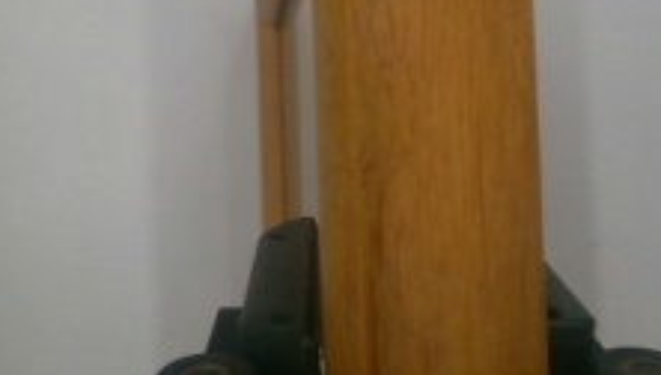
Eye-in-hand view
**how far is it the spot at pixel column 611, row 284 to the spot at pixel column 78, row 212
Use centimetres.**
15.2 cm or so.

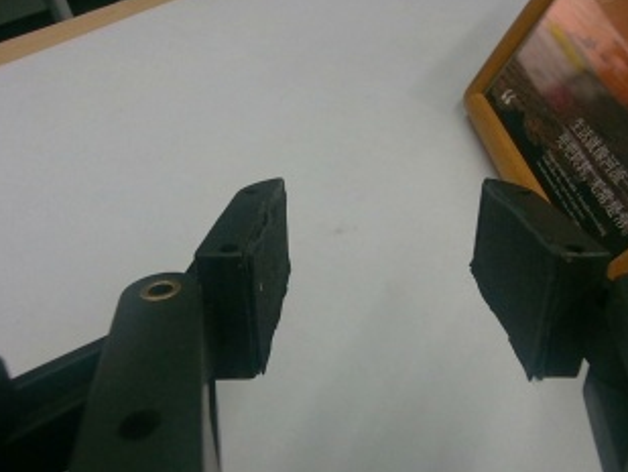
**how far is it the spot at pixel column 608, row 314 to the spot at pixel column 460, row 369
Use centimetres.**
10.0 cm or so.

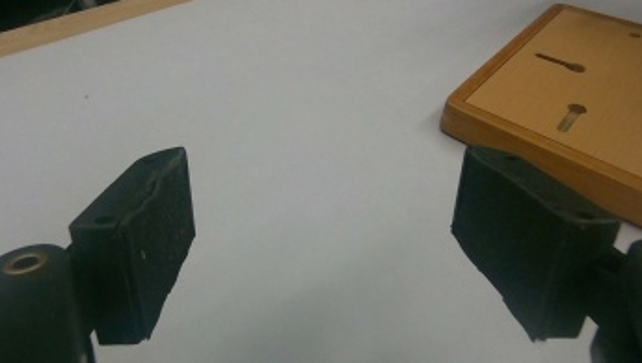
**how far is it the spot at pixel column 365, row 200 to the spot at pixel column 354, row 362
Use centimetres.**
8.4 cm or so.

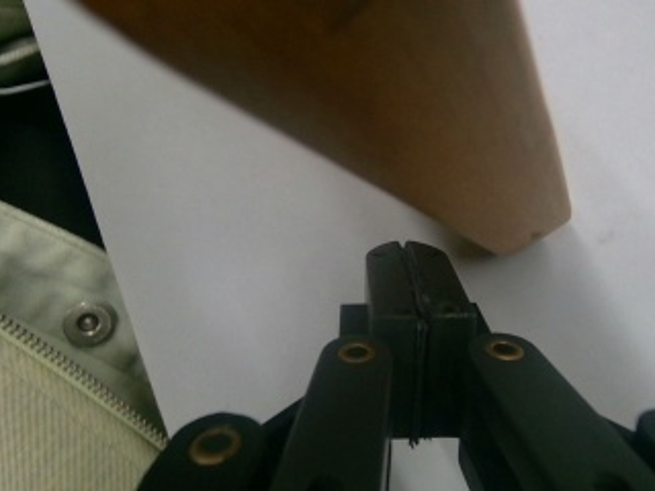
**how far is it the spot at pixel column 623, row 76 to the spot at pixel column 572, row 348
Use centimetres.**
9.1 cm or so.

